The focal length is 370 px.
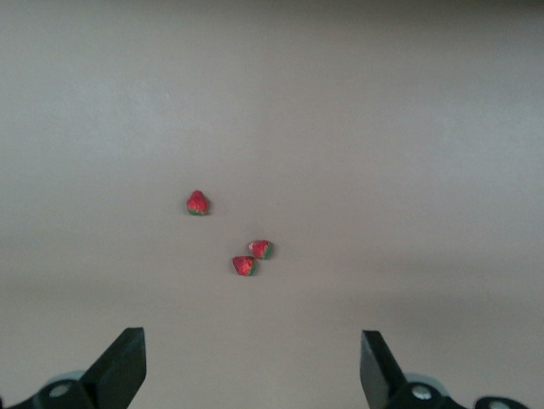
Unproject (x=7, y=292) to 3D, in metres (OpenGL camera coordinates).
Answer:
(-0.445, -0.148, -0.621)

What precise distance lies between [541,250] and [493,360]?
0.663 feet

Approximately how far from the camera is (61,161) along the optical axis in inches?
23.49

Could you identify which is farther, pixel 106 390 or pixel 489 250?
pixel 489 250

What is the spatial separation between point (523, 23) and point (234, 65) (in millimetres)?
452

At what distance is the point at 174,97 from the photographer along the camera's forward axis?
58.0 cm

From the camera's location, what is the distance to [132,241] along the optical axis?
60.7 cm

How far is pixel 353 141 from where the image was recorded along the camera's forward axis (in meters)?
0.579

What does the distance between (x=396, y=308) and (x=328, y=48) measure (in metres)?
0.434

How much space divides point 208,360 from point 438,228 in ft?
1.447

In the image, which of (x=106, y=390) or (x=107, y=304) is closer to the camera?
(x=106, y=390)

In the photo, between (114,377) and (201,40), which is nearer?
(114,377)

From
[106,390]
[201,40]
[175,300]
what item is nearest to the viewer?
[106,390]

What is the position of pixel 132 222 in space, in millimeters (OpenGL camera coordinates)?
(-228, -29, -604)

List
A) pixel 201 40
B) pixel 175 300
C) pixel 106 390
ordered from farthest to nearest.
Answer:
pixel 175 300
pixel 201 40
pixel 106 390

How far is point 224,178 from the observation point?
0.592 meters

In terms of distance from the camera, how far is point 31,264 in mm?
615

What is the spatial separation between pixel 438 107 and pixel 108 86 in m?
0.521

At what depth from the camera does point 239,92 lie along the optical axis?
22.69 inches

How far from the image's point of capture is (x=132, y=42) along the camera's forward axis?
1.881 feet

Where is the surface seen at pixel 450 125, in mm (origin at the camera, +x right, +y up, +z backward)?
(283, 125, -571)

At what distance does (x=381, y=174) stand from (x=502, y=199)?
0.665 ft

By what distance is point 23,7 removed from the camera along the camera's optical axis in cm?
57.3
